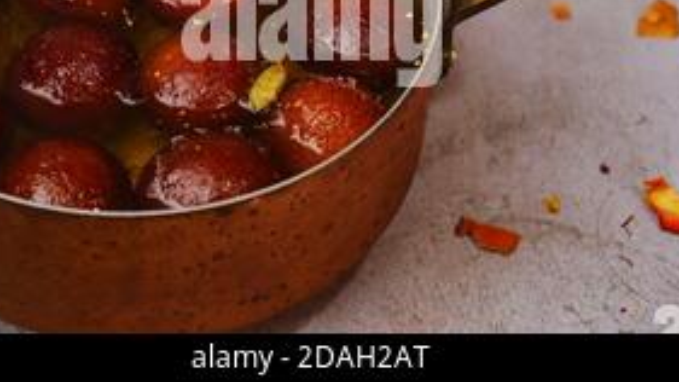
viewer distance to the gulab jamun located at (x=204, y=172) ... 59 centimeters
distance from the gulab jamun located at (x=204, y=172) to the copper pot rim located at (x=155, y=211) ... 4 centimeters
the copper pot rim located at (x=155, y=211) depth (from camera) ... 55 centimeters
